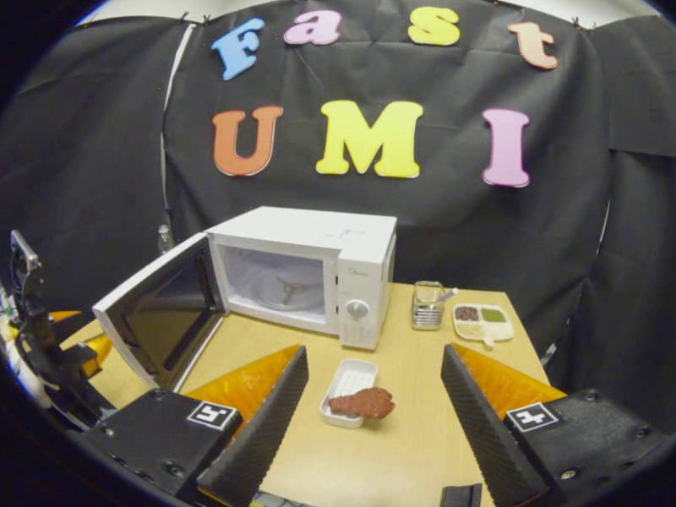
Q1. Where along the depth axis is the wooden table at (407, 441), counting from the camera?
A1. The depth is 0.33 meters.

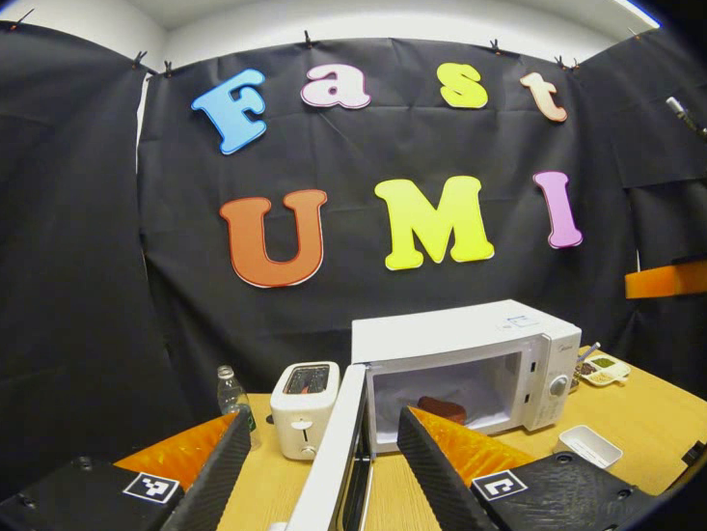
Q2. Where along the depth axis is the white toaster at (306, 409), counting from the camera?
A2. The depth is 0.42 meters.

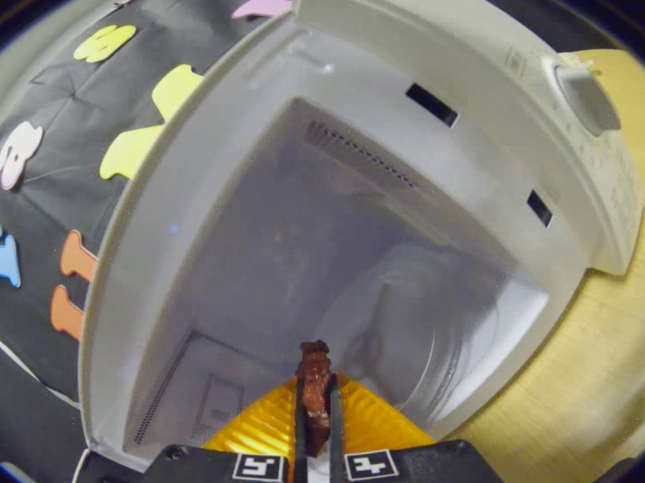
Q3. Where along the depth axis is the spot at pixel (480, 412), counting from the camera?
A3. The depth is 0.17 meters.

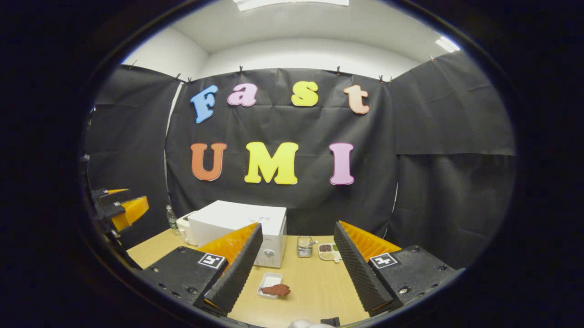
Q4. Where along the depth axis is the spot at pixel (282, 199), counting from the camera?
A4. The depth is 0.97 meters.

